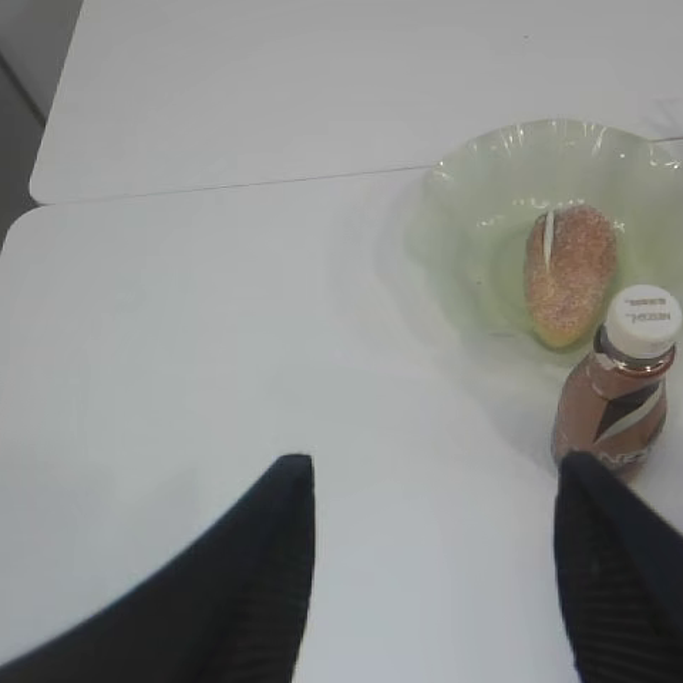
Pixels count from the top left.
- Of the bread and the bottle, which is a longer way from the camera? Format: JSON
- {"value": "bread"}
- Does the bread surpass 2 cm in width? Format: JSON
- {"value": true}
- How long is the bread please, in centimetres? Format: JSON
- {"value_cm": 10}
